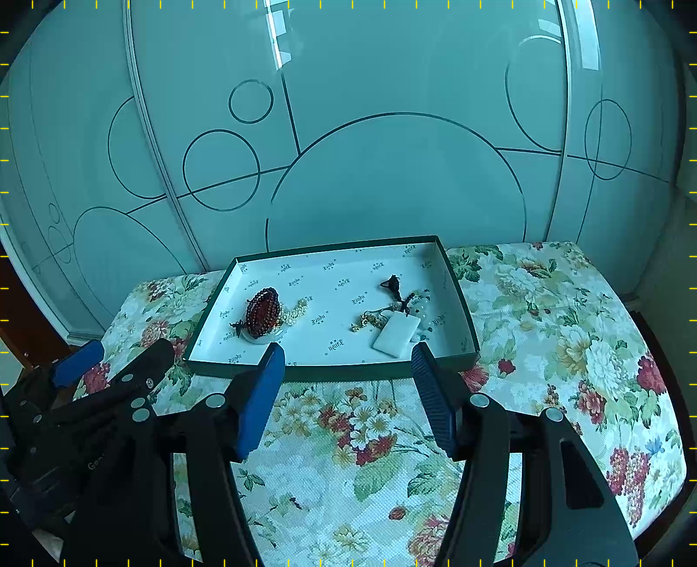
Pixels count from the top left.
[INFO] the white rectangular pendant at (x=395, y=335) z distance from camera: 29.6 centimeters
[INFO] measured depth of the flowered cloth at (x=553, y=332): 26.3 centimeters
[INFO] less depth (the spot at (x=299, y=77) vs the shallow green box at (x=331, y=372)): the shallow green box at (x=331, y=372)
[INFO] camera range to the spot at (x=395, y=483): 18.1 centimeters
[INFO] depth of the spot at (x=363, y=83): 30.1 centimeters
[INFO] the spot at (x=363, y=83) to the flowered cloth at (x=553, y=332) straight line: 41.6 centimeters
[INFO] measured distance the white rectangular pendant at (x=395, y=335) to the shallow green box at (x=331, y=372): 8.6 centimeters
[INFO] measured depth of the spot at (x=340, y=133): 35.2 centimeters
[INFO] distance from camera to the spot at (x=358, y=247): 40.6 centimeters
